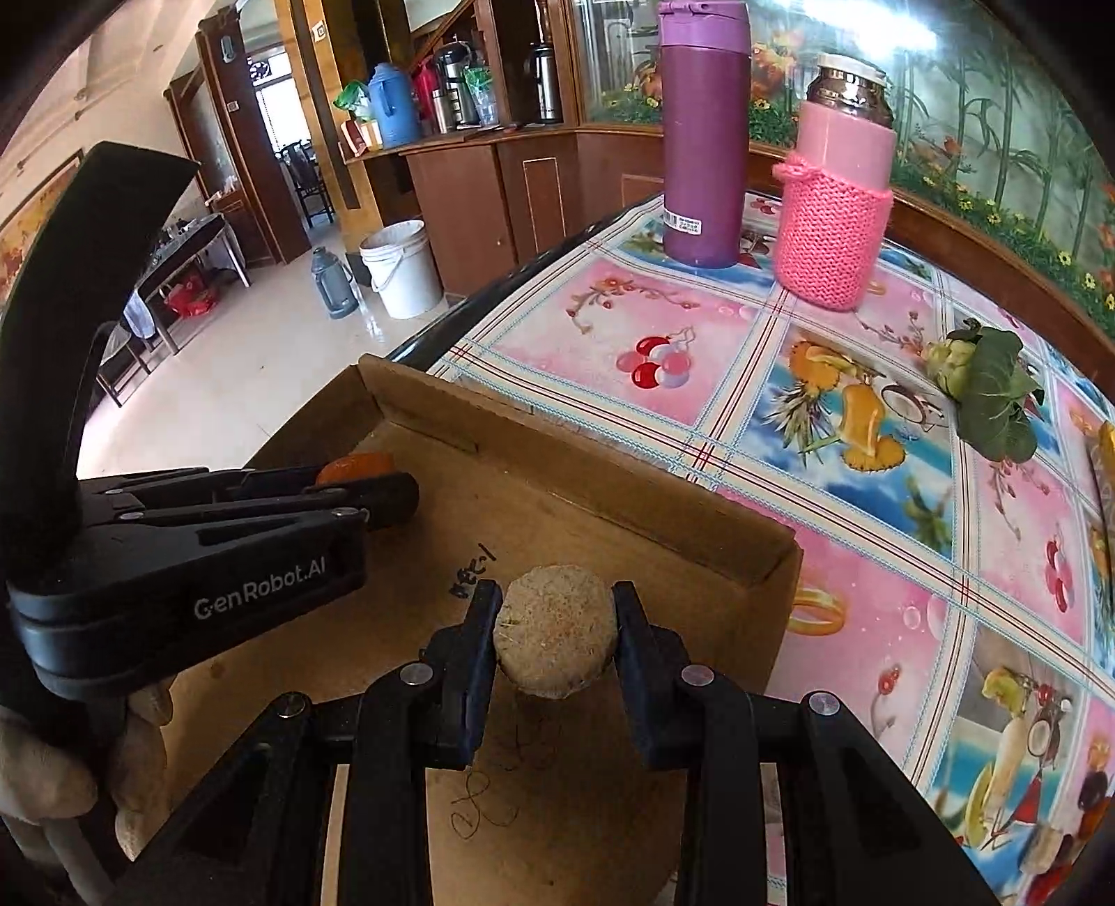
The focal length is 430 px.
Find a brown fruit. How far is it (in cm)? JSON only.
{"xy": [556, 629], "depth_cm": 9.1}
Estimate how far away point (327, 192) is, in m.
1.56
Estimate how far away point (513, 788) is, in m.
0.11
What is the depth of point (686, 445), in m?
0.18
